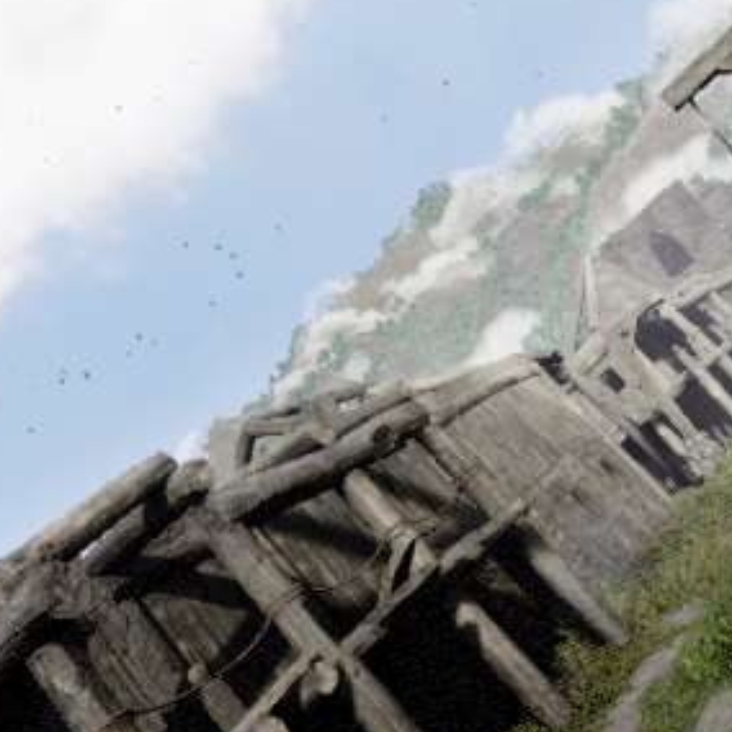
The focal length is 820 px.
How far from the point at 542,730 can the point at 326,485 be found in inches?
166

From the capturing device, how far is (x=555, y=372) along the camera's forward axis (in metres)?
23.8

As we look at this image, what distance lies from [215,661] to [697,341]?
67.0ft

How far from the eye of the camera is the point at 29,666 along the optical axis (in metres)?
7.58

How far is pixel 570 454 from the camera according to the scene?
19.6m

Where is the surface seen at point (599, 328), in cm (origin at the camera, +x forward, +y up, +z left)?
(2810, 123, -826)

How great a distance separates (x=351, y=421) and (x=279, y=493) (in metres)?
3.75

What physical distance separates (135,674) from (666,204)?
4246cm

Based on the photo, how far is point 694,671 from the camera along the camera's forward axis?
736 centimetres

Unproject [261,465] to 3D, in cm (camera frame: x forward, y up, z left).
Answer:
(1194, -146, 138)

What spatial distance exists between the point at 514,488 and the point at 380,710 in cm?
950

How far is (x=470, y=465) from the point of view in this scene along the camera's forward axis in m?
12.8

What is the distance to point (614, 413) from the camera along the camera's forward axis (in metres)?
23.3

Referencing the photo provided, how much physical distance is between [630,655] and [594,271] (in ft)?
76.2

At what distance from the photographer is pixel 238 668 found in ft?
35.3

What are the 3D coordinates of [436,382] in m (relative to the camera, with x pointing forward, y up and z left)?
(23.52, -0.57, -2.15)

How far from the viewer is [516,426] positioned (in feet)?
63.6

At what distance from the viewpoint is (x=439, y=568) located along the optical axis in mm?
9924
